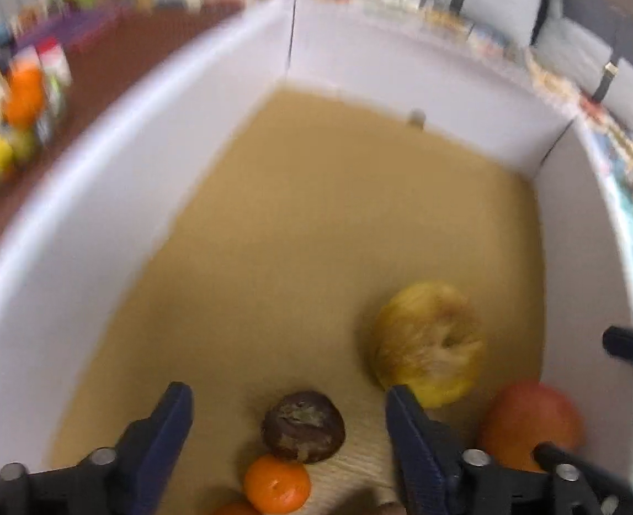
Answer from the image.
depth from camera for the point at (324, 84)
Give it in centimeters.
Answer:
In camera coordinates, the point at (324, 84) has a depth of 32.9 cm.
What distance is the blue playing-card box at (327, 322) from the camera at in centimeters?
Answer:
I don't see a blue playing-card box.
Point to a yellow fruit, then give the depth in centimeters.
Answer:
(426, 350), 15.3 cm
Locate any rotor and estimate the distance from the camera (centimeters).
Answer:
This photo doesn't show any rotor.
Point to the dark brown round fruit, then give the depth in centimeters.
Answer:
(304, 427), 14.0 cm
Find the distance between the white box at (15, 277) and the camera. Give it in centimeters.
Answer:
From where the picture was taken, the white box at (15, 277) is about 9.5 cm away.
